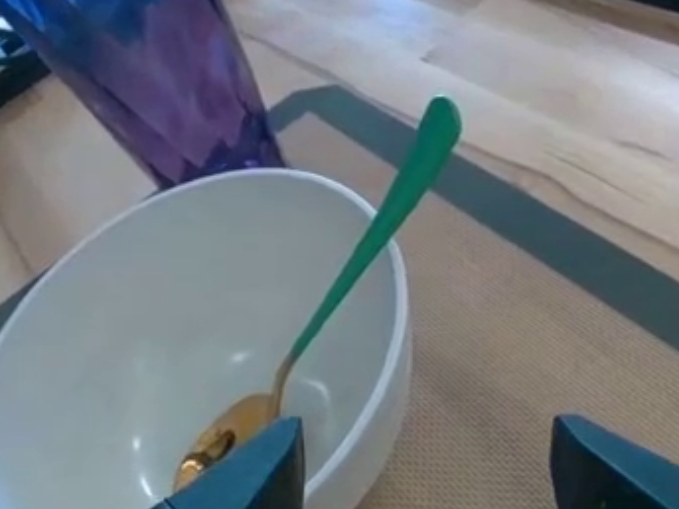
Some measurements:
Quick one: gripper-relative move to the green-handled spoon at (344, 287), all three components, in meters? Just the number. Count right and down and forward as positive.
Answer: [-0.022, +0.000, +0.097]
